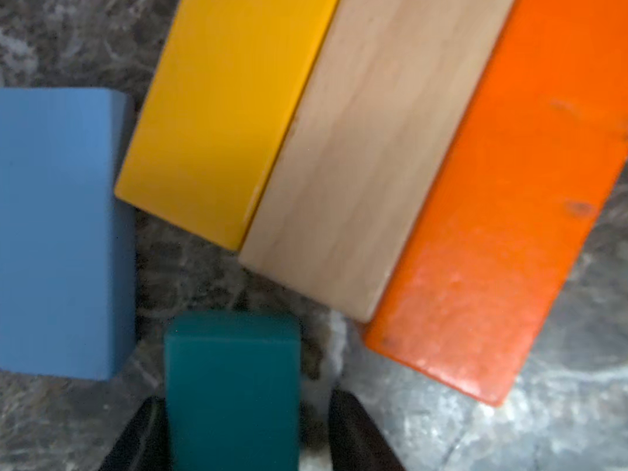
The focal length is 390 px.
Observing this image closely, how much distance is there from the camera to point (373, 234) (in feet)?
0.269

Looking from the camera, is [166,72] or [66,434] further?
[66,434]

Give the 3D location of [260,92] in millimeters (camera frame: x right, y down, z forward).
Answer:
(-11, -27, 74)

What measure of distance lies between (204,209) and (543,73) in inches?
2.68

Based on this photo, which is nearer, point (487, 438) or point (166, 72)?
point (166, 72)

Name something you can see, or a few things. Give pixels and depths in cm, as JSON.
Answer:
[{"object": "light blue block", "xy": [56, 231], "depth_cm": 7.7}, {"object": "teal block", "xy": [233, 425], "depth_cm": 8.7}]

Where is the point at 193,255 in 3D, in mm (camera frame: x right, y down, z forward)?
(-30, 4, 95)

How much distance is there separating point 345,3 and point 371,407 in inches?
3.38

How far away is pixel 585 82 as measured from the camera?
7.9cm

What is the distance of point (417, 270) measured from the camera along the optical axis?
0.275 feet

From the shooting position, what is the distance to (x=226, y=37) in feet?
0.235

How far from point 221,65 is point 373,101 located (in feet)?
0.100

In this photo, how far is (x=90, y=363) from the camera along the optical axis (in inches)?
3.28

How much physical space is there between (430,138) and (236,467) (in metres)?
0.076

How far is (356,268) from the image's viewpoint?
8.3 centimetres

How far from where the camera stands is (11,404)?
100 millimetres

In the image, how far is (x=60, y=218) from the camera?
3.02 inches
